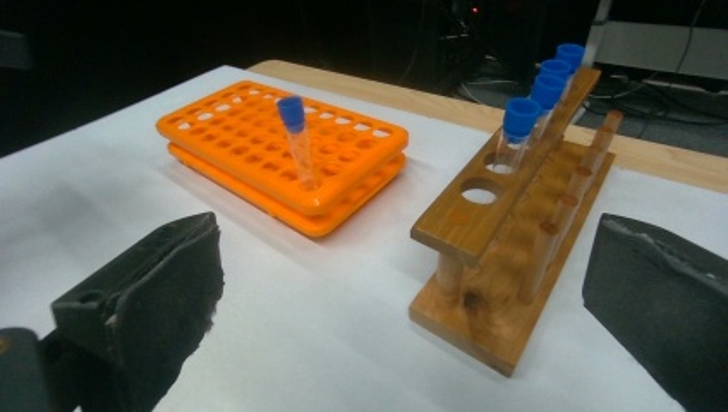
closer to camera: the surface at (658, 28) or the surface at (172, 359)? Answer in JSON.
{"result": "surface at (172, 359)"}
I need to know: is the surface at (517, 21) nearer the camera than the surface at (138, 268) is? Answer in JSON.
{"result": false}
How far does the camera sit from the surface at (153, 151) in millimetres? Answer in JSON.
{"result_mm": 437}
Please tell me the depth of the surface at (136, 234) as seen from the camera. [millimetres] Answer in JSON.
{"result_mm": 327}
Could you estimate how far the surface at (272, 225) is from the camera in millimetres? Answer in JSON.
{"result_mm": 321}
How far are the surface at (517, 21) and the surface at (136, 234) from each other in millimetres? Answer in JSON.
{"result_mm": 1786}
